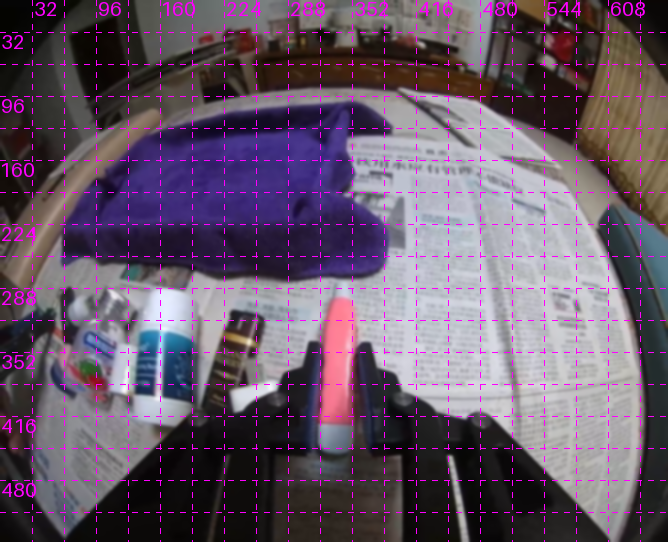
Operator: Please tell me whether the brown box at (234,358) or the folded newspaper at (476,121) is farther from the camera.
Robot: The farther one is the folded newspaper.
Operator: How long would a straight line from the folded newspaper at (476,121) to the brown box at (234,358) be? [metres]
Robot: It comes to 0.461m.
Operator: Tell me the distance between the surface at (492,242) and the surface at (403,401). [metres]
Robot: About 0.157m apart.
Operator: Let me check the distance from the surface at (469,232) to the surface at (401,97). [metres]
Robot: 0.354m or so.
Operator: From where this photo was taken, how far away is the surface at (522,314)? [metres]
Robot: Close to 0.142m.
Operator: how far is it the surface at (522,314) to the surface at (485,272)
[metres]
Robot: Roughly 0.041m in a straight line.
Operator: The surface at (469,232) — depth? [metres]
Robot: It's about 0.180m away.
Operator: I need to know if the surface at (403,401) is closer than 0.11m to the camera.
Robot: yes
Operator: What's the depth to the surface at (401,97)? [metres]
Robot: It's 0.367m away.
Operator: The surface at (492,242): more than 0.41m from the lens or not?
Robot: no
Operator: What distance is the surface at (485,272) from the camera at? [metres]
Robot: 0.161m or so.
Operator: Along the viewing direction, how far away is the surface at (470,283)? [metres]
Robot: Close to 0.157m.
